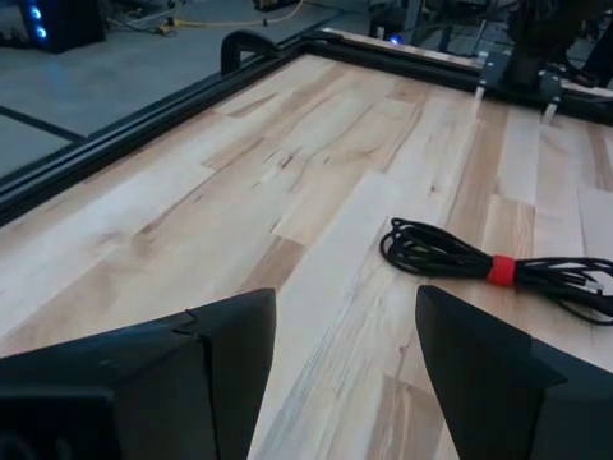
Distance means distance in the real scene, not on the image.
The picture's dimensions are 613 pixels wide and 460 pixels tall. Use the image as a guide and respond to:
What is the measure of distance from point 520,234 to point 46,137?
2.009m

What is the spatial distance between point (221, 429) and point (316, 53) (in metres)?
0.761

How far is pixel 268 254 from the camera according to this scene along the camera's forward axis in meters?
0.340

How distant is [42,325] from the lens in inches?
10.59

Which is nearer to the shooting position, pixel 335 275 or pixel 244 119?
pixel 335 275

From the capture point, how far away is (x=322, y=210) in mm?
393

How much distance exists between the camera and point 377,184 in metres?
0.436

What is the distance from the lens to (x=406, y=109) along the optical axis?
0.596 meters

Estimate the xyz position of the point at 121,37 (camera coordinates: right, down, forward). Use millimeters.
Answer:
(-1325, -1380, 2963)

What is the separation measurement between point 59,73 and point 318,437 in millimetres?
2777

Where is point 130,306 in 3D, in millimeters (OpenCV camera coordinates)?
(-123, 53, 287)

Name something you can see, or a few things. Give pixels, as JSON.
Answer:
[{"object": "red tie", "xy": [501, 267]}]

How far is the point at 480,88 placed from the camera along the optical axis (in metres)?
0.648

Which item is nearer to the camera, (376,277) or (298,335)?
(298,335)

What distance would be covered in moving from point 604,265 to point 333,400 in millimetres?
230

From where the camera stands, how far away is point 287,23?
3.438 meters

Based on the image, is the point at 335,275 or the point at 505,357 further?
the point at 335,275

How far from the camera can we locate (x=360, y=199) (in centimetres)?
41.0
